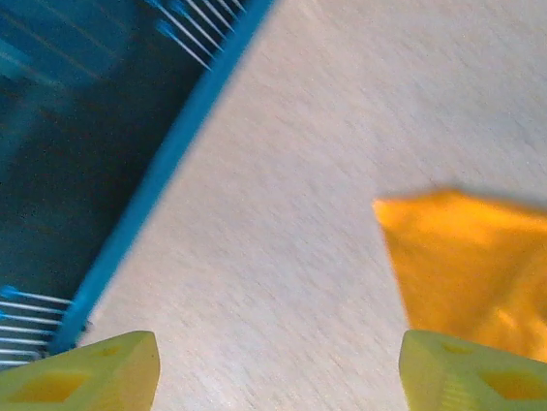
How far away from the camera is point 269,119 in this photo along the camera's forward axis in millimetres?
480

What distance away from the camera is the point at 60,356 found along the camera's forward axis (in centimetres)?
7.5

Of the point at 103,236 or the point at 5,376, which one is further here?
the point at 103,236

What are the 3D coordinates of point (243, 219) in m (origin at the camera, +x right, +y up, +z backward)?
(-0.035, -0.017, -0.446)

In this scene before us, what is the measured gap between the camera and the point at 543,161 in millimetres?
297

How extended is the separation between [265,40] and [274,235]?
298 mm

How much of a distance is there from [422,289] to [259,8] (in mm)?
485

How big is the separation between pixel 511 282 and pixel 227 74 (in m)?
0.457

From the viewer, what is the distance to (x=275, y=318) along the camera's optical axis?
37.8cm

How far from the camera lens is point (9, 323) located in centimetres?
54.4

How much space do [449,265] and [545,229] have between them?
71 millimetres

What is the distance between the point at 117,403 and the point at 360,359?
28.5 centimetres

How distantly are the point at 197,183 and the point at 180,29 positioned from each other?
0.776 ft

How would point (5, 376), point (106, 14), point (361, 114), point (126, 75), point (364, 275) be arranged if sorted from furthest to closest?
point (126, 75)
point (106, 14)
point (361, 114)
point (364, 275)
point (5, 376)

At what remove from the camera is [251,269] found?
0.414 metres

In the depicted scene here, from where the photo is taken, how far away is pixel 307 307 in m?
0.362

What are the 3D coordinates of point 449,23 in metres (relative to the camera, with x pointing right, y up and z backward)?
(0.181, 0.187, -0.388)

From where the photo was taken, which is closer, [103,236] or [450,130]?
[450,130]

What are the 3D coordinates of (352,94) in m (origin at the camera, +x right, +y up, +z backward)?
(0.088, 0.124, -0.423)

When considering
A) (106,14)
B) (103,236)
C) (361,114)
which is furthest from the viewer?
(103,236)

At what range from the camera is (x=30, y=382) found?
6.8 centimetres

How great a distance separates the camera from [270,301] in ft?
1.269

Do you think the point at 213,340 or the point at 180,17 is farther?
the point at 180,17
